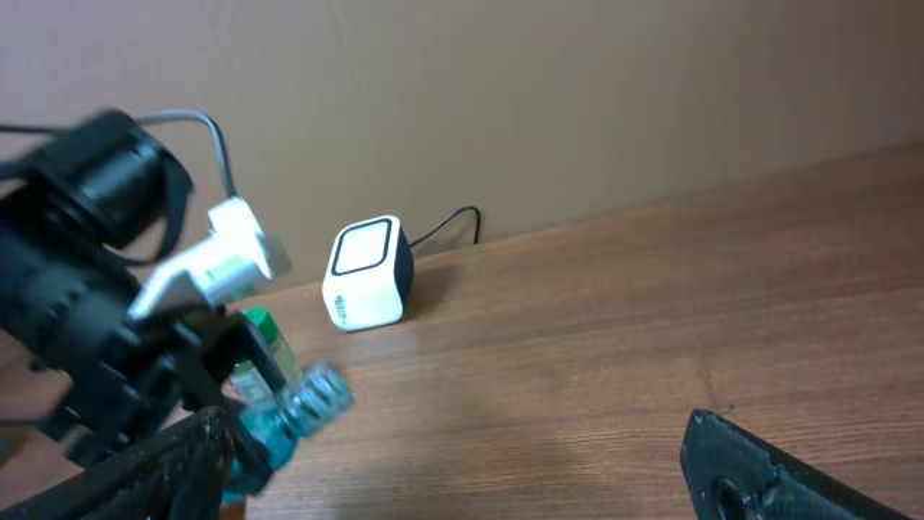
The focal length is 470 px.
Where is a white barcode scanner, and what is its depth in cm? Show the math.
Position in the image: (370, 266)
Edges: (323, 283), (412, 264)
Size in pixels = sqrt((412 - 323)^2 + (283 - 264)^2) = 91 px
True size ≈ 10.4 cm
Distance from the camera = focal length * true size / size in pixels = 470 * 10.4 / 91 = 53.7 cm
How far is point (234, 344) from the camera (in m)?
0.28
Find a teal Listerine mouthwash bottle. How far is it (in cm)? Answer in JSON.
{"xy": [280, 419], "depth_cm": 23.3}
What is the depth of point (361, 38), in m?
0.55
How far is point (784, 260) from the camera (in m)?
0.41
